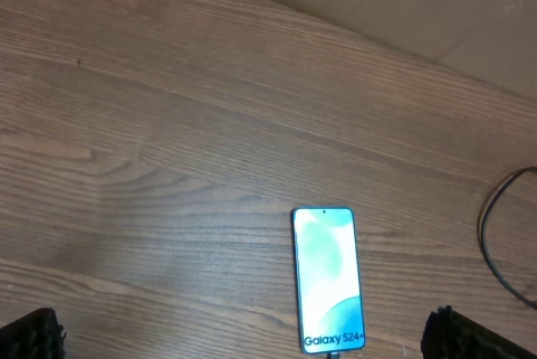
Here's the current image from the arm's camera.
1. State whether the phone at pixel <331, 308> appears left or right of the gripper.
Right.
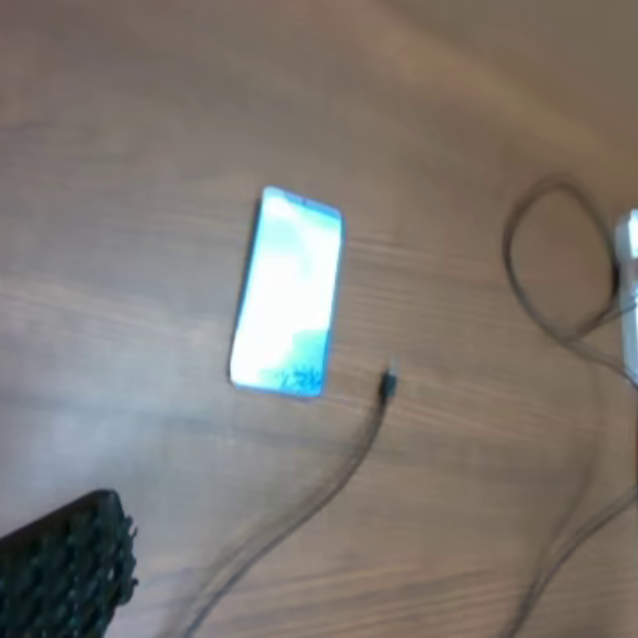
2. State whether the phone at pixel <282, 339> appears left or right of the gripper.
Left.
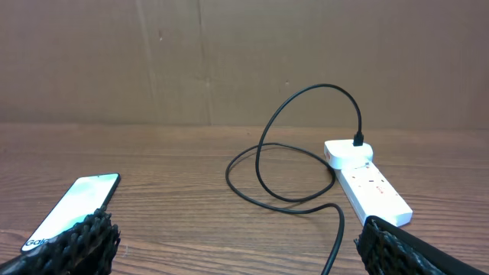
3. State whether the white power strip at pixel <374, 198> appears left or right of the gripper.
Right.
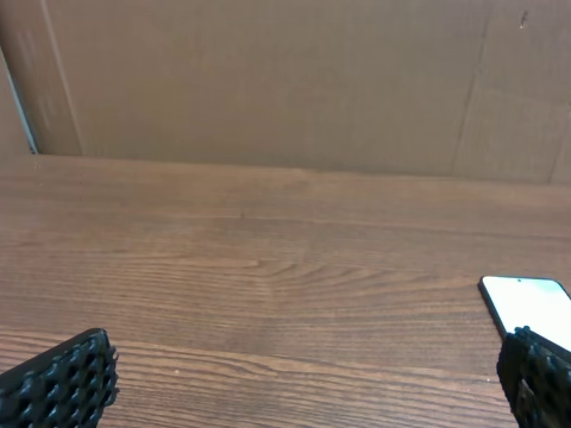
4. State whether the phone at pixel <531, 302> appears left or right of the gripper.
Right.
